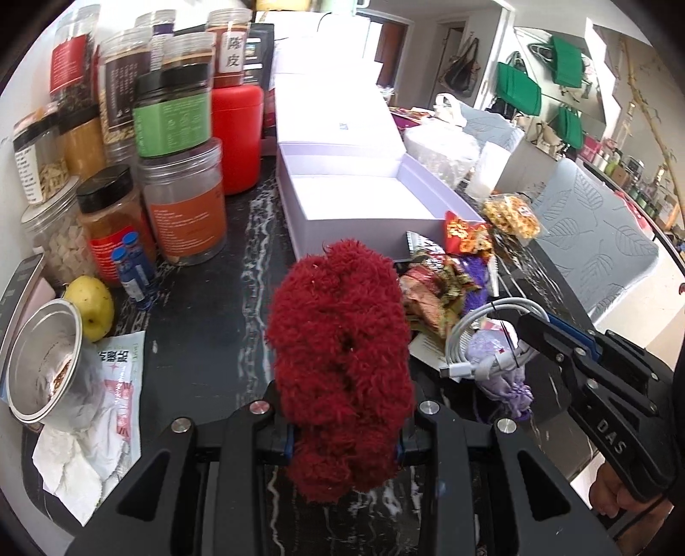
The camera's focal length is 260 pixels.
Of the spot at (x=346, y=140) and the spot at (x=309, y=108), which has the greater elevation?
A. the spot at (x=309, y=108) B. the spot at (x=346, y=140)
A.

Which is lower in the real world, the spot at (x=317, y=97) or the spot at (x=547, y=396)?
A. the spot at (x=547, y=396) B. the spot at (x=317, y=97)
A.

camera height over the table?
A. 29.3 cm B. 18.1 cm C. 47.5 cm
B.

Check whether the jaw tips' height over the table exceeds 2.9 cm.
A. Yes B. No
A.

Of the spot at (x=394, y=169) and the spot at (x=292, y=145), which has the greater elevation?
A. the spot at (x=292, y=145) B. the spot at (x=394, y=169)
A.

